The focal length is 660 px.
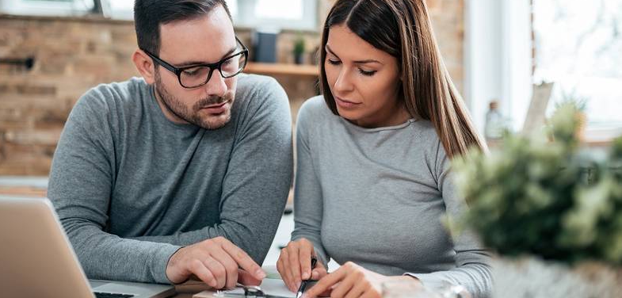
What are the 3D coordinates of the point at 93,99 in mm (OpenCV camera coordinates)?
(-487, -111, 1467)

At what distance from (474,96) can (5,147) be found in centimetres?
245

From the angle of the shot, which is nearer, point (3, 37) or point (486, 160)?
point (486, 160)

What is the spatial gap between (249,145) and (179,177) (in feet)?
0.59

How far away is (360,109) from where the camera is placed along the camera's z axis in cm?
141

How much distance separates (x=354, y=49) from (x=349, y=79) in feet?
0.20

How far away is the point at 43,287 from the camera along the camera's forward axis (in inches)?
33.5

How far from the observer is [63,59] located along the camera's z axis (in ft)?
10.8

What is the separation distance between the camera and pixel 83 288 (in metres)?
0.83

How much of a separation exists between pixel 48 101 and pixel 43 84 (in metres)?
0.09

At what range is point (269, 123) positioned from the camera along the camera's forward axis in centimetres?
150

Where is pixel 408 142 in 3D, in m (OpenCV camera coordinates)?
(0.21, -0.01, 1.43)

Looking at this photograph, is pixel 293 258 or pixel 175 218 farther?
pixel 175 218

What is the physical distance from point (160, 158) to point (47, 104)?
201cm

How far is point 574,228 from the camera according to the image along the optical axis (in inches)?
19.2

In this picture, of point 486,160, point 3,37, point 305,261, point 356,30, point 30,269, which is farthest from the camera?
point 3,37

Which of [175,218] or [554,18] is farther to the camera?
[554,18]

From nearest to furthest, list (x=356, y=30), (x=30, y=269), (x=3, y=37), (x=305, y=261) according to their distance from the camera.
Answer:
(x=30, y=269) → (x=305, y=261) → (x=356, y=30) → (x=3, y=37)

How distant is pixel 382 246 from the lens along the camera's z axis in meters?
1.38

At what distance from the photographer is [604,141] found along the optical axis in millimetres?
2790

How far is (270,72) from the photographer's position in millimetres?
3513

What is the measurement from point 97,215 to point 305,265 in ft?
1.69

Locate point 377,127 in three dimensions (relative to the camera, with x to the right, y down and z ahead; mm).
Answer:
(149, -47, 1499)
